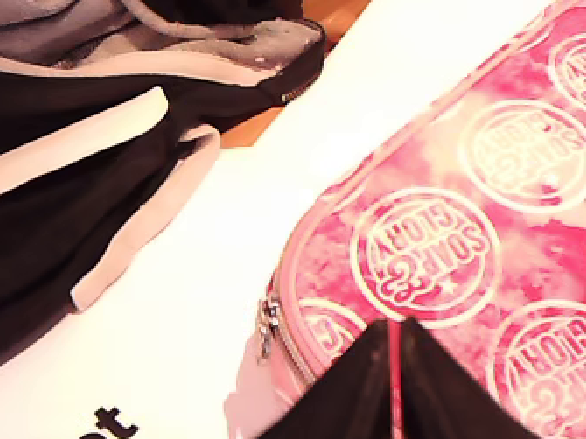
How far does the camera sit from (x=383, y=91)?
1.494ft

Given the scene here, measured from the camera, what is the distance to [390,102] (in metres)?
0.451

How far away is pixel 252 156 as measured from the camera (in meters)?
0.431

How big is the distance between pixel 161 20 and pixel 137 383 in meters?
0.197

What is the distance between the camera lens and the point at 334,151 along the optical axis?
1.416ft

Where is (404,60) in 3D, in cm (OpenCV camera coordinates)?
(6.7, -9.6, 47.0)

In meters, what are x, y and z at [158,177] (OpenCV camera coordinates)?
(-0.069, -0.022, 0.418)

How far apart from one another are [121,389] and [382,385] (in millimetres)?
270

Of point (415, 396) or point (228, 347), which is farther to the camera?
point (228, 347)

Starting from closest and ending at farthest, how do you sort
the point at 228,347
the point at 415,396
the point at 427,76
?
the point at 415,396, the point at 228,347, the point at 427,76

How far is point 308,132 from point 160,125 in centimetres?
8.0

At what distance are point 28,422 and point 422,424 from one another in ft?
0.956

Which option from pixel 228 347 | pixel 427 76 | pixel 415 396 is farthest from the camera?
pixel 427 76

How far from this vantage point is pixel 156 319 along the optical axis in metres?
0.379

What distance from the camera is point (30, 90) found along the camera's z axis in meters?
0.416

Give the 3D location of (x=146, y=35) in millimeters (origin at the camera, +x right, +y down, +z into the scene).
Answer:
(-82, -103, 447)

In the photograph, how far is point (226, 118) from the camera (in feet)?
1.458

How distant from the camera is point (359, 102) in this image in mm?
451

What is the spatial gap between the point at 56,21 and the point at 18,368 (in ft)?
0.579

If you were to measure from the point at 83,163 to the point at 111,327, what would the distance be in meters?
0.093

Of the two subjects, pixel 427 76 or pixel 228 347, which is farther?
pixel 427 76

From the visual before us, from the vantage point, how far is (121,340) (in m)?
0.374
